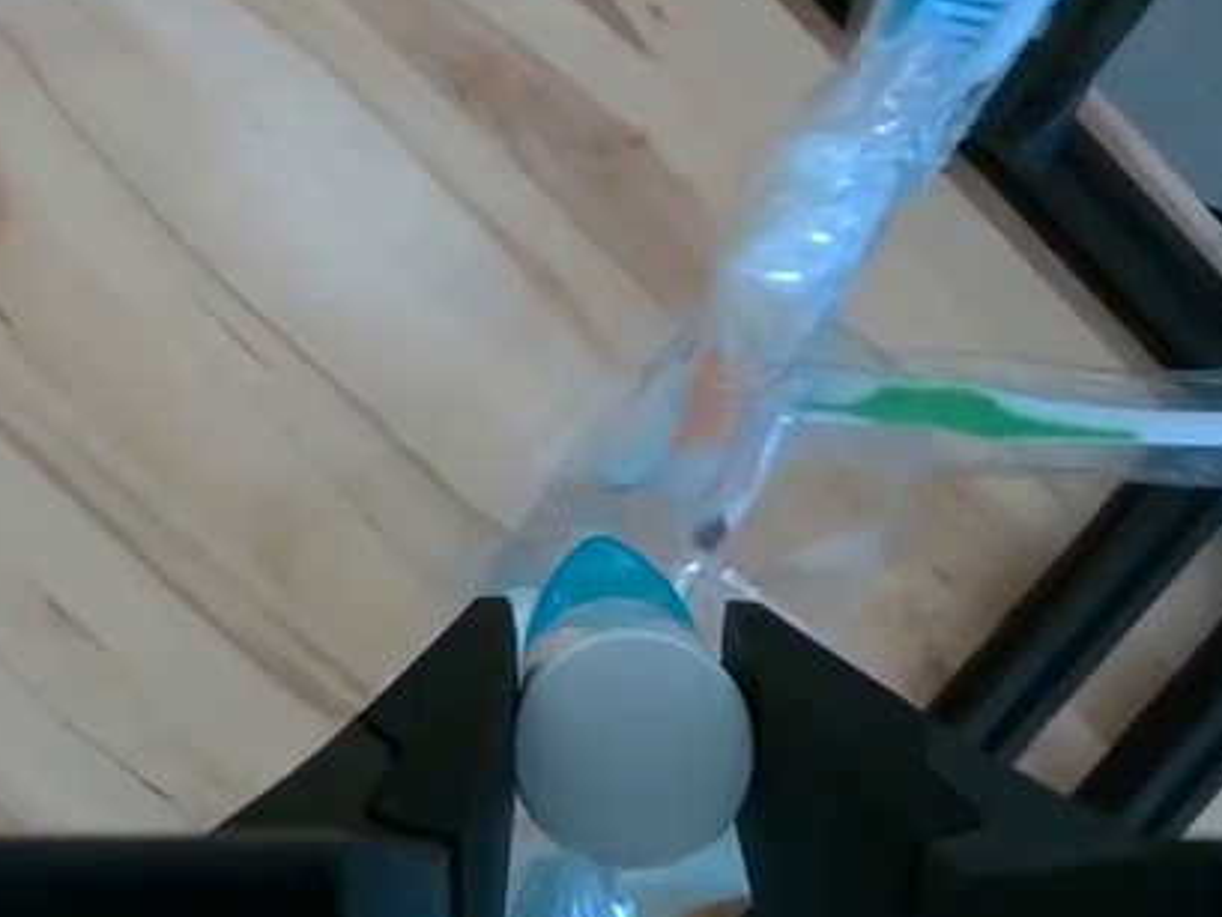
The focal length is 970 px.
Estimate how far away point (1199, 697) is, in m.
0.29
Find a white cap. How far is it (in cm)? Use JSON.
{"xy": [634, 724], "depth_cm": 8.7}
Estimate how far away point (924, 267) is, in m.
0.28
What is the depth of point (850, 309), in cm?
28.3
